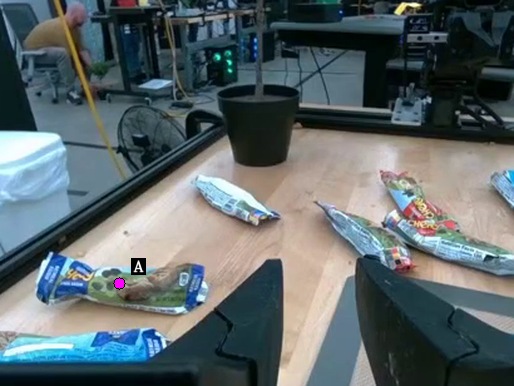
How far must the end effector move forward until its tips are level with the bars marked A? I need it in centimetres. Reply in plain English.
In the pointing direction, the distance still to close between the jaws and the bars marked A is 17.9 centimeters.
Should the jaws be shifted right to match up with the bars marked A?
No.
